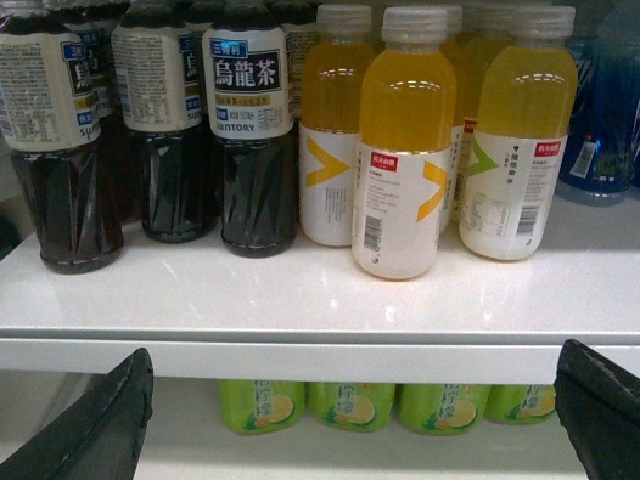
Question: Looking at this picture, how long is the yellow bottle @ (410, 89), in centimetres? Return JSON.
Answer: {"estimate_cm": 18.6}

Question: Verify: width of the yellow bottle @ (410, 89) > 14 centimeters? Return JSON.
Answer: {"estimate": false}

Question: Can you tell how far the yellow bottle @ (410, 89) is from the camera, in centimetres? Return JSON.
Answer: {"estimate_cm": 31.0}

